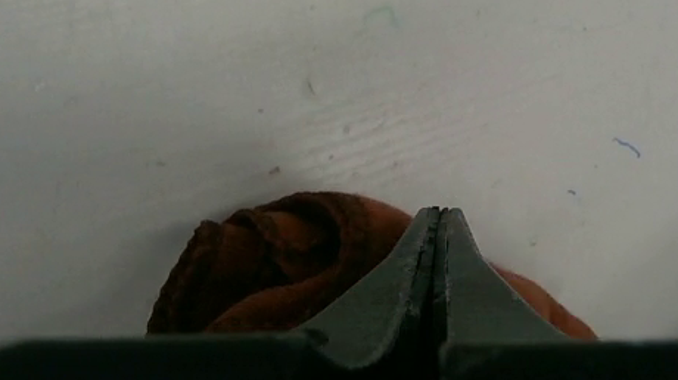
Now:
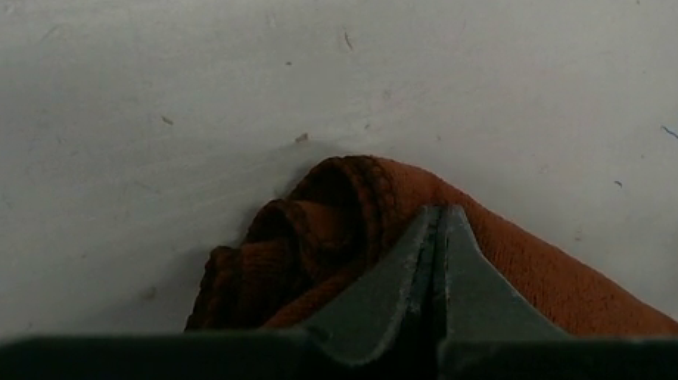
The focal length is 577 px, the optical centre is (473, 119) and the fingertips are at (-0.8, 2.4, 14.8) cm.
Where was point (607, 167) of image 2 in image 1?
[560, 178]
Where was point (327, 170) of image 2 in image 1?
[301, 201]
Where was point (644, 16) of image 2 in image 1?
[592, 41]
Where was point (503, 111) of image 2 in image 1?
[455, 136]
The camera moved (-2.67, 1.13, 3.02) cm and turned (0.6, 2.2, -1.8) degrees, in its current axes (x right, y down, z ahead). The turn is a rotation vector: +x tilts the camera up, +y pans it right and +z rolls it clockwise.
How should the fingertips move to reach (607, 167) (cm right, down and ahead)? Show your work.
In image 1: (560, 178)
Lens distortion: small
With the camera's turn undone = (560, 178) rotated by (-0.6, -2.2, 1.8) degrees = (536, 186)
Parallax in x = 536 − 607 = -71 px
Pixels from centre = 536 − 473 = 63 px
Depth = (focal length × move right − pixels from centre × move ahead) / parallax = (577 × (-2.67) − 63 × 3.02) / (-71) = (-1540.59 − 190.26) / (-71) = -1730.85 / (-71) = 24.4 cm
Right of the camera = (x − centre x) × depth / focal length = (607 − 473) × 24.4 / 577 = 5.7 cm
Down from the camera = (y − centre y) × depth / focal length = (167 − 119) × 24.4 / 577 = 2.0 cm
Offset = (right, down, depth) − fingertips = (5.7, 2.0, 24.4) − (-0.8, 2.4, 14.8) = (6.5, -0.4, 9.6) cm
Is that point where the fingertips would close? no
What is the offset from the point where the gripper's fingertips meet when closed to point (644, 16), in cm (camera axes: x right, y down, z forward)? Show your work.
In image 1: (592, 41)
Lens distortion: small
With the camera's turn undone = (592, 41) rotated by (-0.6, -2.2, 1.8) degrees = (571, 51)
Parallax in x = 571 − 644 = -73 px
Pixels from centre = 571 − 473 = 98 px
Depth = (focal length × move right − pixels from centre × move ahead) / parallax = (577 × (-2.67) − 98 × 3.02) / (-73) = (-1540.59 − 295.96) / (-73) = -1836.55 / (-73) = 25.2 cm
Right of the camera = (x − centre x) × depth / focal length = (644 − 473) × 25.2 / 577 = 7.5 cm
Down from the camera = (y − centre y) × depth / focal length = (16 − 119) × 25.2 / 577 = -4.5 cm
Offset = (right, down, depth) − fingertips = (7.5, -4.5, 25.2) − (-0.8, 2.4, 14.8) = (8.3, -6.9, 10.4) cm
Is that point where the fingertips would close? no
